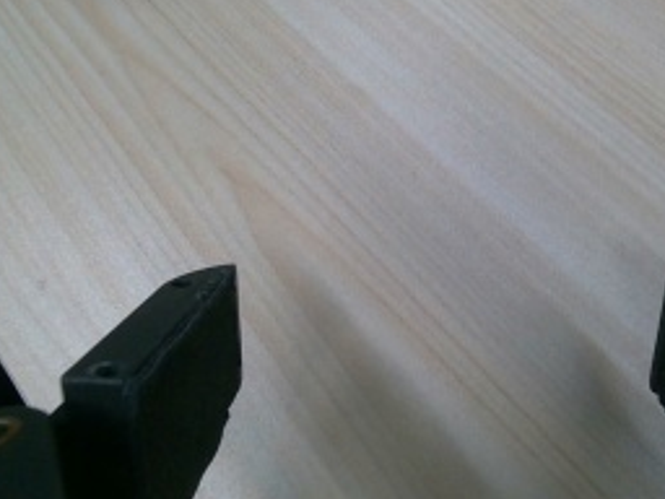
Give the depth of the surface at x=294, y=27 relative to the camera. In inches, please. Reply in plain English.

Measured from the camera, the surface at x=294, y=27 is 6.1in away.

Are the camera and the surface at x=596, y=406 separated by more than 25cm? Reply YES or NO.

NO

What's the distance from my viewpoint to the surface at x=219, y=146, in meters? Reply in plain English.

From where the picture was taken, the surface at x=219, y=146 is about 0.146m away.

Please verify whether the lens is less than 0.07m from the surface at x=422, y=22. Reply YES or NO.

NO

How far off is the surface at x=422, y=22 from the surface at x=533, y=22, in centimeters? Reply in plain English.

The Euclidean distance from the surface at x=533, y=22 to the surface at x=422, y=22 measures 2.9cm.

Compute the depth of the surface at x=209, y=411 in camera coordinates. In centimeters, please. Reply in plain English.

The surface at x=209, y=411 has a depth from the camera of 8.3cm.

